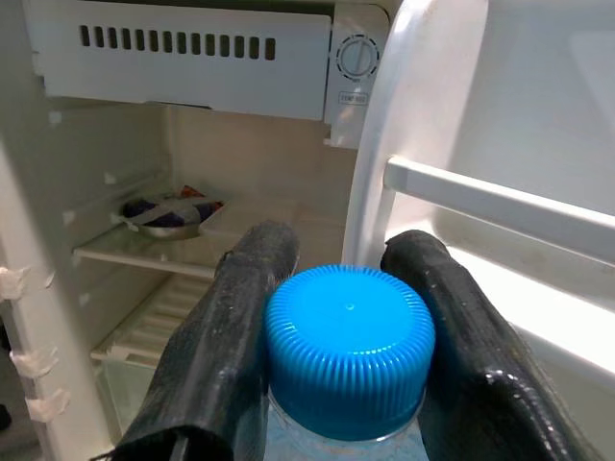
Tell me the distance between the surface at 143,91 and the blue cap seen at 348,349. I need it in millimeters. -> 416 mm
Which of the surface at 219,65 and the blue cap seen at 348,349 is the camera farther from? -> the surface at 219,65
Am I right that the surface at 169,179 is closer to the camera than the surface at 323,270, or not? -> no
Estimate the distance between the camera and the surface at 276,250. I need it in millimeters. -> 82 mm
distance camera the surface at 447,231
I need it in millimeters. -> 188 mm
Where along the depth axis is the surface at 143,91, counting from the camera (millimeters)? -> 402 mm
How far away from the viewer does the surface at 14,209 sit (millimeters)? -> 431 mm
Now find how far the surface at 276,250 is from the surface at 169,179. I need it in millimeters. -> 678 mm
